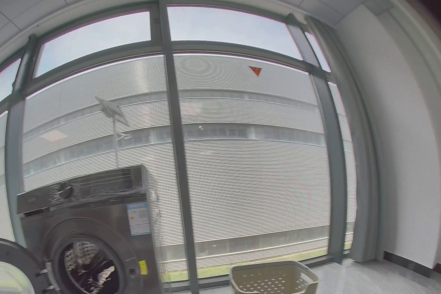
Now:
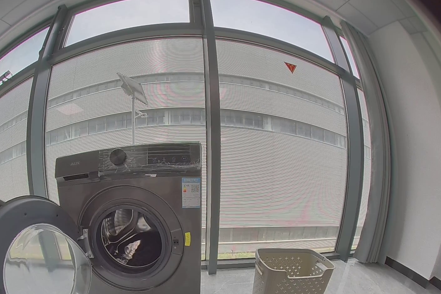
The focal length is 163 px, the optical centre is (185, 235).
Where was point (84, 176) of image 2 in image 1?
[40, 212]
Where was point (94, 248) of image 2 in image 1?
[58, 281]
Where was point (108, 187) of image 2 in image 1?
[61, 221]
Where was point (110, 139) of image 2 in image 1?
[81, 166]
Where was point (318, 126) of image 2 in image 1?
[293, 126]
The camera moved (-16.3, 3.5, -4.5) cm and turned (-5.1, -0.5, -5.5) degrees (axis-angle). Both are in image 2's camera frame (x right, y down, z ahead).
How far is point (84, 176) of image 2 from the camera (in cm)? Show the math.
In image 1: (40, 212)
Lens distortion: too large to triangulate
Depth ≈ 53.4 cm
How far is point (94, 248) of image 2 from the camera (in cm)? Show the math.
In image 1: (58, 281)
Lens distortion: too large to triangulate
Depth ≈ 63.5 cm
